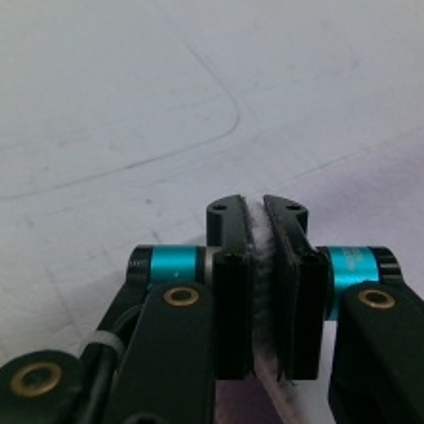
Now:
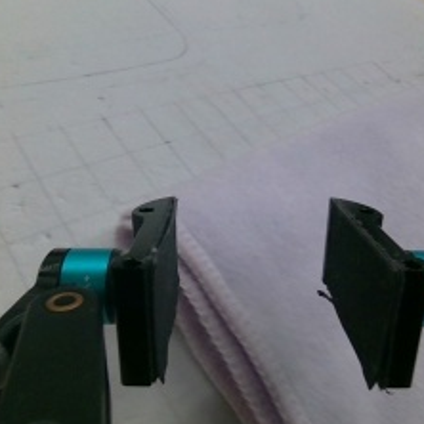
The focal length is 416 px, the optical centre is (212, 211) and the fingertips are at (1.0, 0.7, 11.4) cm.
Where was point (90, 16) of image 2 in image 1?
[128, 76]
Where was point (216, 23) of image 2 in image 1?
[268, 79]
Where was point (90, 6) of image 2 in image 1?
[127, 62]
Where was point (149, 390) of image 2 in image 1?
out of view
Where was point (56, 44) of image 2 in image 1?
[91, 121]
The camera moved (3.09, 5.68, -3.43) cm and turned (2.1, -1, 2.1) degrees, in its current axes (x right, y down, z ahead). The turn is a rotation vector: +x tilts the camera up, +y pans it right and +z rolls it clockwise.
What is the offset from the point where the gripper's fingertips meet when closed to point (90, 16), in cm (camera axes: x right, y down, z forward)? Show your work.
In image 1: (128, 76)
Lens distortion: small
Corrected for the turn = (128, 76) rotated by (-2.1, 1, -2.1) degrees = (132, 96)
Parallax in y = 96 - 16 = 80 px
Pixels from centre = 96 - 211 = -115 px
Depth = (focal length * move down - pixels from centre * move ahead) / parallax = (416 * 5.68 - (-115) * (-3.43)) / 80 = (2362.88 - 394.45) / 80 = 1968.43 / 80 = 24.6 cm
Right of the camera ~ -7.3 cm
Down from the camera ~ -11.7 cm
Offset = (right, down, depth) - fingertips = (-7.3, -11.7, 24.6) - (1.0, 0.7, 11.4) = (-8.3, -12.4, 13.2) cm
Between the fingers? no
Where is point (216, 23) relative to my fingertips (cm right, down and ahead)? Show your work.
In image 1: (268, 79)
Lens distortion: small
Corrected for the turn = (268, 79) rotated by (-2.1, 1, -2.1) degrees = (270, 93)
Parallax in y = 93 - 23 = 70 px
Pixels from centre = 93 - 211 = -118 px
Depth = (focal length * move down - pixels from centre * move ahead) / parallax = (416 * 5.68 - (-118) * (-3.43)) / 70 = (2362.88 - 404.74) / 70 = 1958.14 / 70 = 28.0 cm
Right of the camera = (x - centre x) * depth / focal length = (216 - 212) * 28.0 / 416 = 0.3 cm
Down from the camera = (y - centre y) * depth / focal length = (23 - 211) * 28.0 / 416 = -12.7 cm
Offset = (right, down, depth) - fingertips = (0.3, -12.7, 28.0) - (1.0, 0.7, 11.4) = (-0.7, -13.4, 16.6) cm
Between the fingers? no
